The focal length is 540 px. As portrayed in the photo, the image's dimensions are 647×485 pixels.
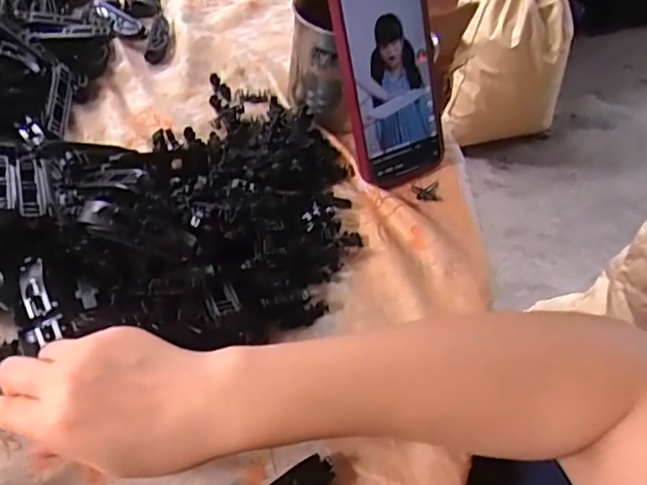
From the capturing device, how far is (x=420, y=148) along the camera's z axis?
1.495ft

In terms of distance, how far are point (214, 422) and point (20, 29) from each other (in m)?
0.419

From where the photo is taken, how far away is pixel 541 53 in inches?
49.77

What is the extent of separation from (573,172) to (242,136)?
1.124m

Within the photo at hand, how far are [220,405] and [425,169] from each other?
28.6 centimetres

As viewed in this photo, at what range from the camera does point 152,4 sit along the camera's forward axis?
58.6cm

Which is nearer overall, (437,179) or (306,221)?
(306,221)

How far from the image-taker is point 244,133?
0.451 m

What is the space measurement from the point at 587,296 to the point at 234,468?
1.016 meters

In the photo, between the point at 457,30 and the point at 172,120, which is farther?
the point at 457,30

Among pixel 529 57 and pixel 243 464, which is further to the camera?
pixel 529 57

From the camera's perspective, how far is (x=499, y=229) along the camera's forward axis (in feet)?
4.401

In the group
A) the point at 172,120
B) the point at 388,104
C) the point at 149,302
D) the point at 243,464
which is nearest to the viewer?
the point at 243,464

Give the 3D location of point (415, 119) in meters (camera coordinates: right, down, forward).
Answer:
(0.068, -0.093, 0.446)

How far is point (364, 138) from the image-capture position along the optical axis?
1.406ft

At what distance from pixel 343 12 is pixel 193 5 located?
26.1cm

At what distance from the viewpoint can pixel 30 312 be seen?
0.979 ft

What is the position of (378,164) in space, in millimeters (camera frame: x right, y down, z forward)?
(40, -58, 440)

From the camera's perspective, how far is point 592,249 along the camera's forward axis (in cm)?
130.1

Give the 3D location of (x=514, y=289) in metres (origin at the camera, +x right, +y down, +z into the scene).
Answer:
(0.418, 0.111, 1.277)

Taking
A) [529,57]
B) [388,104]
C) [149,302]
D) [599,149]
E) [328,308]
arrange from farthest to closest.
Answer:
[599,149] → [529,57] → [388,104] → [328,308] → [149,302]

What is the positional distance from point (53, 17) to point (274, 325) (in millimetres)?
372

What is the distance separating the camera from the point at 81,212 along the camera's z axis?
1.069 ft
